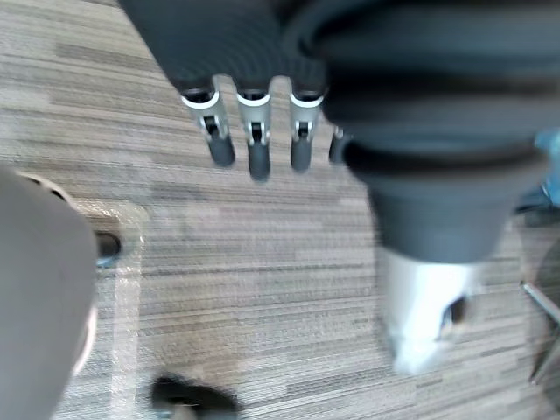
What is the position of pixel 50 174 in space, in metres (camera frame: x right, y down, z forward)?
(-0.428, -0.078, 0.475)

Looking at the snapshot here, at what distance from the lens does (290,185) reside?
0.644 meters

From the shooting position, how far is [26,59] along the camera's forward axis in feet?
1.574

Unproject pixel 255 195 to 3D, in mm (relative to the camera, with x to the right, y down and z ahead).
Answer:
(-77, -52, 612)

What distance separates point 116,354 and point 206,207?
0.320 meters

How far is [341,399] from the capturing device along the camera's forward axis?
64.4 cm

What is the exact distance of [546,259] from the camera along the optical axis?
97.1cm

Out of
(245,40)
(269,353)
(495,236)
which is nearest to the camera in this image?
(245,40)

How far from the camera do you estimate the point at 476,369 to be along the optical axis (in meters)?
0.809

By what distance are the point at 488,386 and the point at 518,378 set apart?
14.8 centimetres

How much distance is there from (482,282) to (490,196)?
970 mm

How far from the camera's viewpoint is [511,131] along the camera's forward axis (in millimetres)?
61

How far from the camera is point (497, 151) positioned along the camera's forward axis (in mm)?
68

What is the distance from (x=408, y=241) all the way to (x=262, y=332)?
56.3 centimetres

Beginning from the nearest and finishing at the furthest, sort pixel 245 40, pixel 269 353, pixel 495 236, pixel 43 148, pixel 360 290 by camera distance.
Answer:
pixel 245 40
pixel 495 236
pixel 43 148
pixel 269 353
pixel 360 290

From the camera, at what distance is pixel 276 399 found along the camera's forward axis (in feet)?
1.937

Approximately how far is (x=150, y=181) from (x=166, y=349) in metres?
0.333

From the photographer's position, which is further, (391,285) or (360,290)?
(360,290)

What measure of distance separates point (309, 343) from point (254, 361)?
0.435 ft

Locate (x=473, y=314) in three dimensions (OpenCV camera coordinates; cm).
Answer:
(56.2, 29.4, 82.1)

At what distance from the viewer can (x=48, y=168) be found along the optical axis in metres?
0.475

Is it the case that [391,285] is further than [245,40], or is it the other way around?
[391,285]

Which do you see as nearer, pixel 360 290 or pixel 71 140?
pixel 71 140
